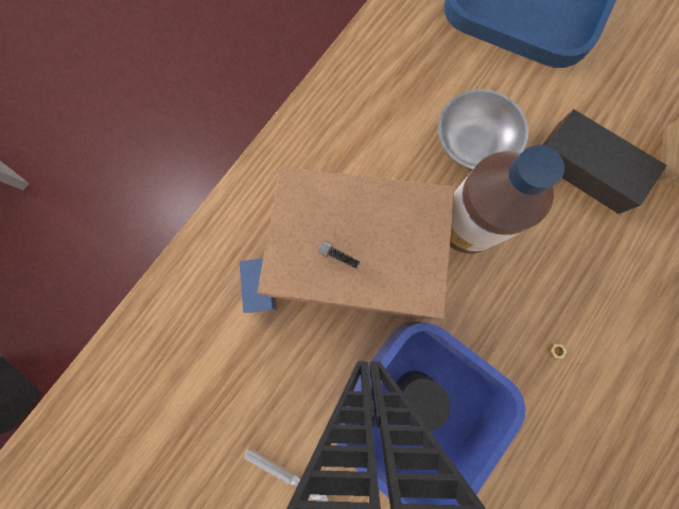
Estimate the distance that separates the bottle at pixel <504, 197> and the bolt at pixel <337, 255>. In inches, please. 5.1 in.
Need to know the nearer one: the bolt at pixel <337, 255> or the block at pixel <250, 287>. The bolt.
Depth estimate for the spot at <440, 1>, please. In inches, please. 16.0 in.
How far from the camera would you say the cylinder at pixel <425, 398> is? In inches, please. 11.2 in.
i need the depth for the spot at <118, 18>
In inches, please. 60.2 in.
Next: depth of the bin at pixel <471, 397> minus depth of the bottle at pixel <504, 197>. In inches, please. 3.2 in.
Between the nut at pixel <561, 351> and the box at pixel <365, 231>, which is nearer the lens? The box.
